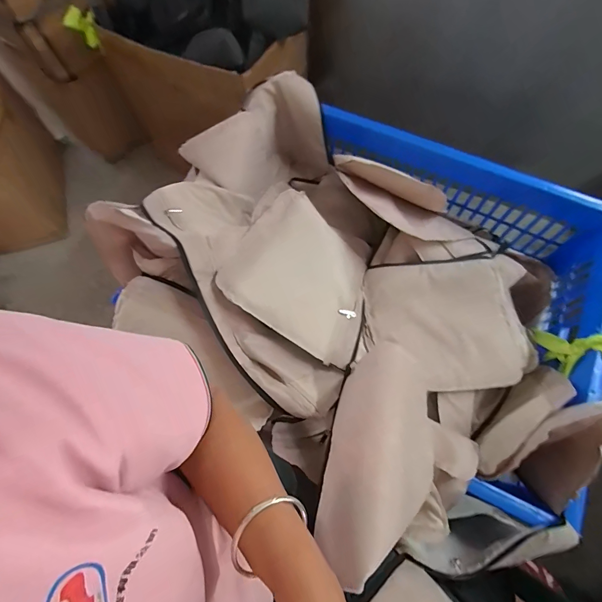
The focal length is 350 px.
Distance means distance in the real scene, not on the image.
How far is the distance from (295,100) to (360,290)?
483 mm

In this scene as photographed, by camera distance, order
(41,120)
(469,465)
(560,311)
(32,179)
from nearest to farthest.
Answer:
(469,465) < (560,311) < (32,179) < (41,120)

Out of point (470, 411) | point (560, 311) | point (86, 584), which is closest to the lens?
point (86, 584)

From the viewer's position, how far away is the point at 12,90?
1.185 metres

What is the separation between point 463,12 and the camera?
0.995 m

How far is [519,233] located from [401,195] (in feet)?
1.014

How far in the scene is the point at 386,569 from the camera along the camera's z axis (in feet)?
1.376

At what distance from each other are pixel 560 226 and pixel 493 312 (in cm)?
27.1

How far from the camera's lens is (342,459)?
0.455 meters

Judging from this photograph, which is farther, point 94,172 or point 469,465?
point 94,172

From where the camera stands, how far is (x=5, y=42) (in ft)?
3.359

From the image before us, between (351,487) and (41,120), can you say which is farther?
(41,120)

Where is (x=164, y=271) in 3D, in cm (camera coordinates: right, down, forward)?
(-22.4, -4.8, 57.2)

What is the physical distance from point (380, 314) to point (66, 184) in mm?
1303

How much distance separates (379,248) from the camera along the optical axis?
2.554 feet

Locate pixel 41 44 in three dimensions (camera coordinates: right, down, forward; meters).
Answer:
(-0.741, -0.730, 0.999)

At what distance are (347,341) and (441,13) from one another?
1.039 metres

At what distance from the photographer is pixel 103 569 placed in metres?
0.177

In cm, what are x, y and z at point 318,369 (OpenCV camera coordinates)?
(2.8, 11.0, 56.0)

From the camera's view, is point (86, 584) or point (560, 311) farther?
point (560, 311)

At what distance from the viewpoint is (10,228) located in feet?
3.653

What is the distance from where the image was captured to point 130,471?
0.203 m

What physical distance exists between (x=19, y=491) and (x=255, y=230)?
0.533 meters
